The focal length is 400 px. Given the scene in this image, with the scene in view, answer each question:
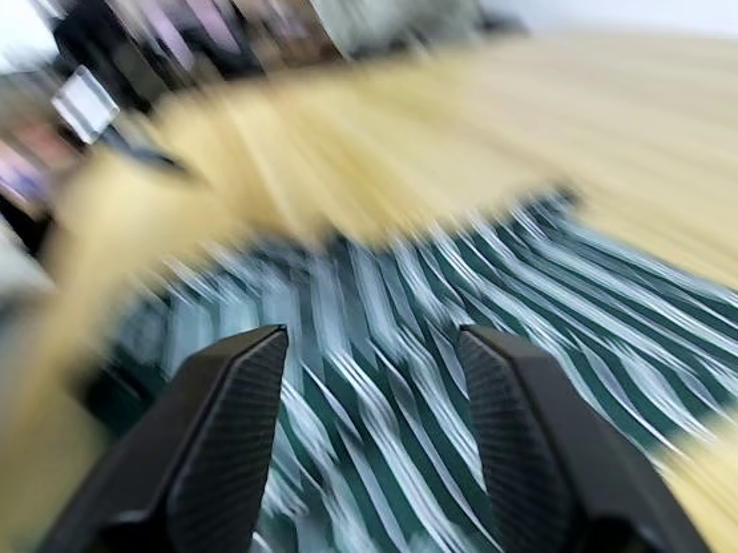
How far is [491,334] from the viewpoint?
0.290ft

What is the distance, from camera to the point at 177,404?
6.3 cm

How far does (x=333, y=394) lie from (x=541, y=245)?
0.685 feet

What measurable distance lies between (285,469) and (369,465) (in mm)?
45

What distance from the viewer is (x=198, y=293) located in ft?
1.12

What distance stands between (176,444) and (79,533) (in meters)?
0.01

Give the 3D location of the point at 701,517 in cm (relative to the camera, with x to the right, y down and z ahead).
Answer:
(14.7, 10.6, 16.8)

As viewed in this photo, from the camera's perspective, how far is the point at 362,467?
0.20 metres

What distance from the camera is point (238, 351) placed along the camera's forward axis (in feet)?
0.25

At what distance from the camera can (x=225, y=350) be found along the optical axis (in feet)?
0.26

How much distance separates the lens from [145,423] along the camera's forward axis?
6.0 centimetres

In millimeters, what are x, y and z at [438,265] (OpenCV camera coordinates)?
(55, -9, 323)

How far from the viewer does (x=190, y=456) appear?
2.19 inches

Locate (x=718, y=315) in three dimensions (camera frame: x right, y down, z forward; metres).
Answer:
(0.212, 0.024, 0.241)

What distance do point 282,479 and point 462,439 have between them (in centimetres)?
9.5

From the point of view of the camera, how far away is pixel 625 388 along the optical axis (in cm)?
21.3
